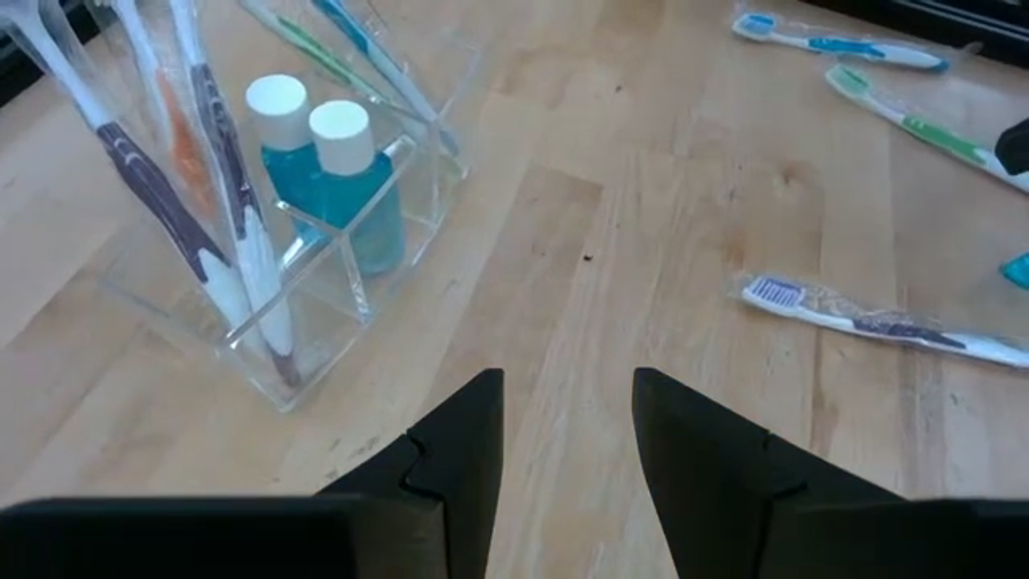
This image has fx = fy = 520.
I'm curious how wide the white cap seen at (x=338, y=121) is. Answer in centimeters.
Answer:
2.1
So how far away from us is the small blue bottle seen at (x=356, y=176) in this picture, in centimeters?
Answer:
20.6
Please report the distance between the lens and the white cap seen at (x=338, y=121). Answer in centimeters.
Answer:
19.7
